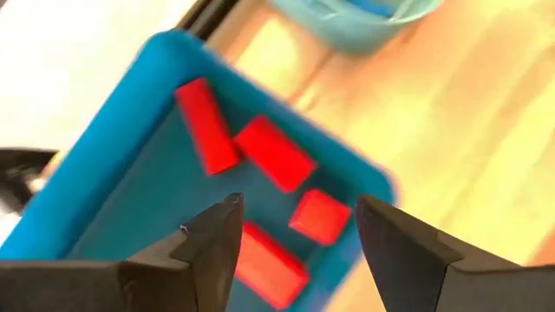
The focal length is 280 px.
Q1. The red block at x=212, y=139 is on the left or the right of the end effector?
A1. Left.

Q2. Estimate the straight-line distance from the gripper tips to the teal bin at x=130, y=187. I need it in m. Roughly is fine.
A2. 0.19 m.

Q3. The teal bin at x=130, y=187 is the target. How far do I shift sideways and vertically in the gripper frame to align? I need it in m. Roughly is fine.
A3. Left by 0.14 m, down by 0.05 m.

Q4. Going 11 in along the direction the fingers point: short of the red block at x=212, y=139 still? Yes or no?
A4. No.

